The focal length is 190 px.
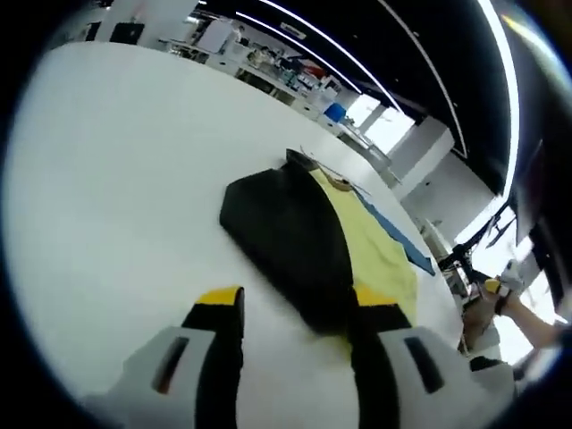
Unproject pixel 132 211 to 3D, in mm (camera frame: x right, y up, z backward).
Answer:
(-125, -1, -105)

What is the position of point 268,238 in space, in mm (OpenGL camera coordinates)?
(-22, -24, -159)

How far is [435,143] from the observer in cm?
329.9

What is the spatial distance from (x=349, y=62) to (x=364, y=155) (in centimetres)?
468.7

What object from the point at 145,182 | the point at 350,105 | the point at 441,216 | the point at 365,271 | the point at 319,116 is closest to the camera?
the point at 145,182

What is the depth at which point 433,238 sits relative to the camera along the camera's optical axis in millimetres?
1871

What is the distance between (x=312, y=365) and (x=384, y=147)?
617.6 centimetres

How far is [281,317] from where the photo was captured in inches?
5.09

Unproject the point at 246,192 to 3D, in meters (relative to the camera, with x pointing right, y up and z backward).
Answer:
(-0.049, 0.017, -0.185)

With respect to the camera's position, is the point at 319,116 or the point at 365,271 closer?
the point at 365,271

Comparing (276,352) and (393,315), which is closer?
(393,315)

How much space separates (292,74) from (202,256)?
241.89 inches

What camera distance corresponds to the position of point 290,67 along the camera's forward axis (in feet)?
15.893

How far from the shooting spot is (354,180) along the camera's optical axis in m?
0.569

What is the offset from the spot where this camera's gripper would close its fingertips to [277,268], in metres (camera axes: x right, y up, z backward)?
(-0.011, 0.003, -0.023)

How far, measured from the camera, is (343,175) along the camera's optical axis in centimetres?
51.5

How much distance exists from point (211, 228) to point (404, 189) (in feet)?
16.017

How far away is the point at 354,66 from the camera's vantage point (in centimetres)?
484.4

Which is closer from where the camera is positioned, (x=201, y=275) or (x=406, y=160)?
(x=201, y=275)

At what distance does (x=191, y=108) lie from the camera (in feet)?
0.878

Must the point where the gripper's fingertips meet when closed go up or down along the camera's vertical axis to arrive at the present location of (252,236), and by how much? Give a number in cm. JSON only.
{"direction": "up", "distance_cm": 2.8}

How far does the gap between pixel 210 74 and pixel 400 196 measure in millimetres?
4821

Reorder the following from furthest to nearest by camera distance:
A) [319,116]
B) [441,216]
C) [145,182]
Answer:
1. [441,216]
2. [319,116]
3. [145,182]

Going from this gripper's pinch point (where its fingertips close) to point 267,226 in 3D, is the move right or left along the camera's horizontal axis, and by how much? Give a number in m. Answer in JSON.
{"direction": "left", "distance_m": 0.021}

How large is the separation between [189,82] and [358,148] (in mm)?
3131

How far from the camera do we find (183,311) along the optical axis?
0.294 feet

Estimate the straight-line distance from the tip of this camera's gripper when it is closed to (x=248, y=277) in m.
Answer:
0.037
